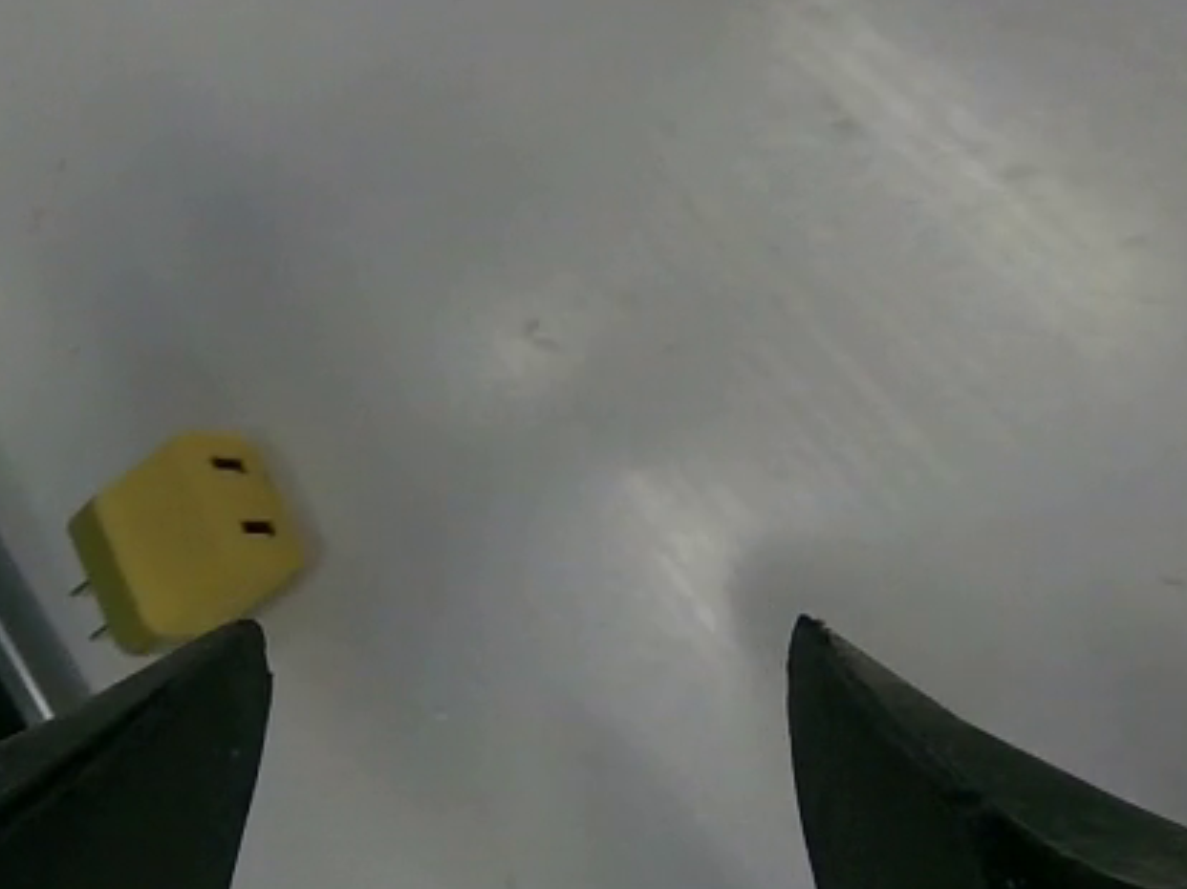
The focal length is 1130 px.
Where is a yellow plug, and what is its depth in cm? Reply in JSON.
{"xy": [190, 537], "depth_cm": 26.4}
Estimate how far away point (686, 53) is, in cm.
23.6
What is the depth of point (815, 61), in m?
0.22
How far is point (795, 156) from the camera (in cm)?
22.6
